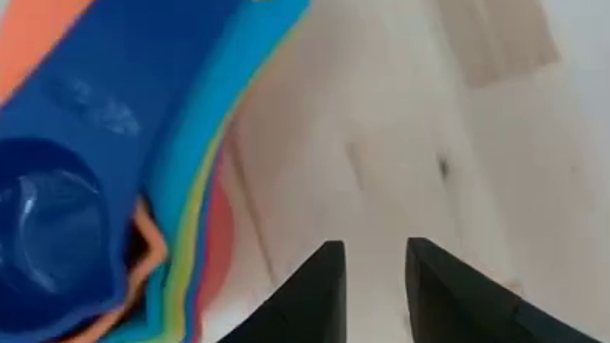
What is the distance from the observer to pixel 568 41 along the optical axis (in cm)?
19.1

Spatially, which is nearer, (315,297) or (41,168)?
(315,297)

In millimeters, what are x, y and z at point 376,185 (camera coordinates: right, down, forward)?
(28, 5, 195)

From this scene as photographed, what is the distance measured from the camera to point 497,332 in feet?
0.207

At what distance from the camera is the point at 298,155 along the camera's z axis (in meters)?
0.198

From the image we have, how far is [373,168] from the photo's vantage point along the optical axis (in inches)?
7.69

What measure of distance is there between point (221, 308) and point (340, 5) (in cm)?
12.9

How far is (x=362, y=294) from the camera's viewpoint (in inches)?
7.57

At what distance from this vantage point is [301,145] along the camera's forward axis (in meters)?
0.199

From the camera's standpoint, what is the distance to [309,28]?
201 millimetres

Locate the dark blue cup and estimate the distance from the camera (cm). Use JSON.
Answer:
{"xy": [28, 225], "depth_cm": 14.3}

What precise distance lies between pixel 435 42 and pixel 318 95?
0.165ft

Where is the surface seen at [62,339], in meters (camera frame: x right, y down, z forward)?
(-0.062, 0.043, 0.131)

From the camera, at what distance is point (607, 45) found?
7.48 inches

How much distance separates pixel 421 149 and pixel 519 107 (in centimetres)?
4.1

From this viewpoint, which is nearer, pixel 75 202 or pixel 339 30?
pixel 75 202

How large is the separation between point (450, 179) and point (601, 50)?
0.078 metres

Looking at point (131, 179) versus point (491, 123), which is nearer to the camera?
point (131, 179)
